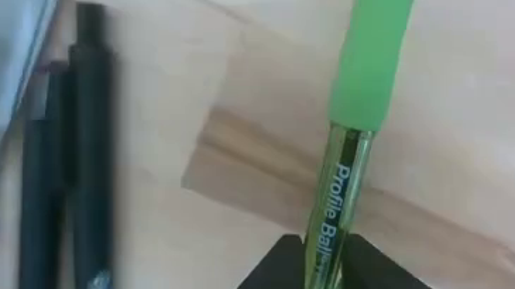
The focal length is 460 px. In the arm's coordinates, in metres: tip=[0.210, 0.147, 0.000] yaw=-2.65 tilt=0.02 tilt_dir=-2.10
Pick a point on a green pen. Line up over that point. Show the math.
Green pen: pixel (363, 72)
Going straight down, the gripper lands at: (308, 217)
Offset right in the picture ≈ 0.007 m
Offset up in the picture ≈ 0.043 m
Picture right, in the arm's axes = (cos(yaw), sin(yaw)) = (cos(-2.65), sin(-2.65)) = (-0.882, -0.472)
Picture up, in the arm's axes = (-sin(yaw), cos(yaw)) = (0.472, -0.882)
Move = offset right × picture right + offset up × picture up = 0.007 × (-0.882, -0.472) + 0.043 × (0.472, -0.882) = (0.014, -0.041) m
Target = tip + move = (0.210, 0.147) + (0.014, -0.041) = (0.224, 0.106) m
Distance to move = √(0.014² + (-0.041)²) = 0.043 m
Lined up before the move (within 0.02 m)? 0.043 ≥ 0.02, so no
